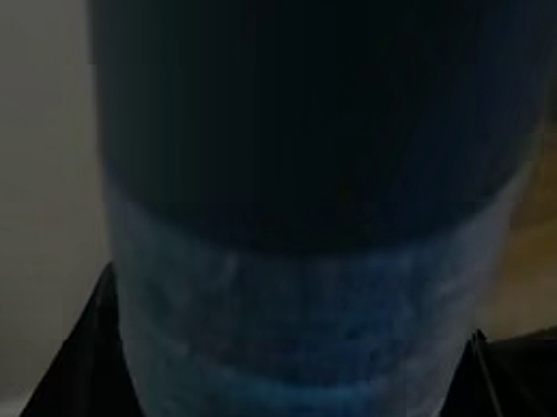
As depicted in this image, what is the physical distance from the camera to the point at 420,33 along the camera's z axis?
4.7 cm

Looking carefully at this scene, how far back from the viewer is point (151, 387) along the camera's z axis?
63 mm

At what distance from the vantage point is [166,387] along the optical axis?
0.201 feet

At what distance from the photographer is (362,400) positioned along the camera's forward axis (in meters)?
0.06

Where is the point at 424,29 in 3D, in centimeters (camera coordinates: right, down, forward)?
(0.8, -1.0, 4.7)

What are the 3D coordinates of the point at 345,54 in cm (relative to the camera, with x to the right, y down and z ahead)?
(0.3, -0.8, 4.7)

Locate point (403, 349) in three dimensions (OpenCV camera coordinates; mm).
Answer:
(8, 9, 58)

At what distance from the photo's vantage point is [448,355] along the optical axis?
6.3 centimetres

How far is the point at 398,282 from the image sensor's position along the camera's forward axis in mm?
54

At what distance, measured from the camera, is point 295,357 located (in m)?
0.06

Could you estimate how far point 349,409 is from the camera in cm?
5.9

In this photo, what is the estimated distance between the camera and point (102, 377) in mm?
72

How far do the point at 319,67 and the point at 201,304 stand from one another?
1.7 cm
